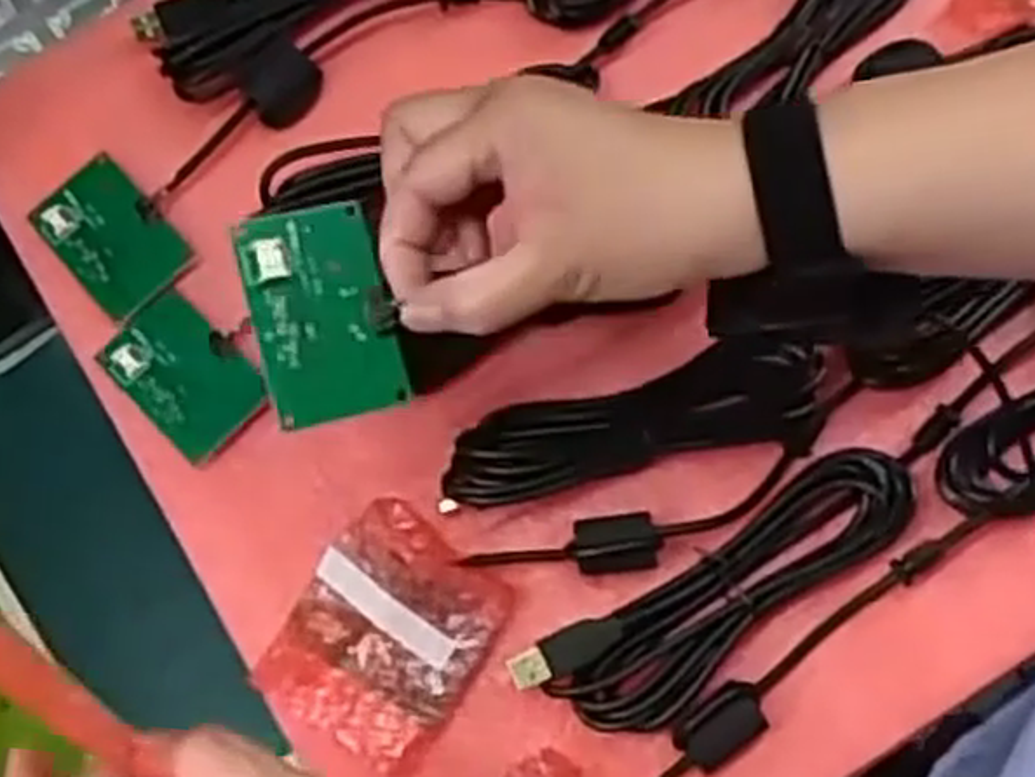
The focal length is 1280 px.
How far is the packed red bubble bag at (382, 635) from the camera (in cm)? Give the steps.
Opposite edges: (434, 526), (304, 726)
True size ~ 8.8 cm
Apparent size = sqrt((434 - 304)**2 + (726 - 526)**2) = 239 px
Depth = focal length * true size / apparent size = 1280 * 8.8 / 239 = 47.1 cm
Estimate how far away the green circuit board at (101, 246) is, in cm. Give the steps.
Opposite edges: (62, 182), (156, 291)
True size ~ 6.1 cm
Apparent size = sqrt((156 - 62)**2 + (291 - 182)**2) = 144 px
Depth = focal length * true size / apparent size = 1280 * 6.1 / 144 = 54.2 cm
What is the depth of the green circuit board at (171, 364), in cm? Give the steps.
Opposite edges: (129, 318), (238, 432)
True size ~ 6.5 cm
Apparent size = sqrt((238 - 129)**2 + (432 - 318)**2) = 158 px
Depth = focal length * true size / apparent size = 1280 * 6.5 / 158 = 52.7 cm
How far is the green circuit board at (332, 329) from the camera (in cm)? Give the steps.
Opposite edges: (296, 209), (346, 417)
True size ~ 6.8 cm
Apparent size = sqrt((346 - 296)**2 + (417 - 209)**2) = 214 px
Depth = focal length * true size / apparent size = 1280 * 6.8 / 214 = 40.7 cm
